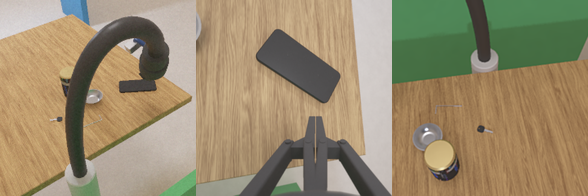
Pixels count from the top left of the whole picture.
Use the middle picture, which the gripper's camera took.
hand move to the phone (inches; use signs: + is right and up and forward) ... -1.2, +1.7, +4.8
